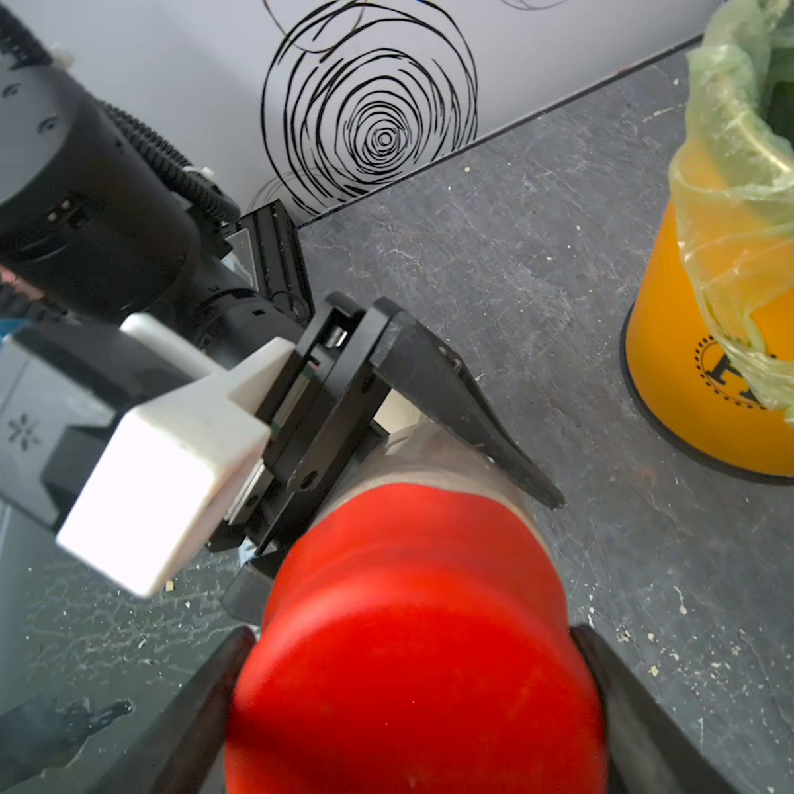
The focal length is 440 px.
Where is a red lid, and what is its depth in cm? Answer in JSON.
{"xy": [418, 682], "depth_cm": 7.1}
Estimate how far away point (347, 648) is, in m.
0.070
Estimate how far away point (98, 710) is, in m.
0.443
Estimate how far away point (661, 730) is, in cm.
6.6
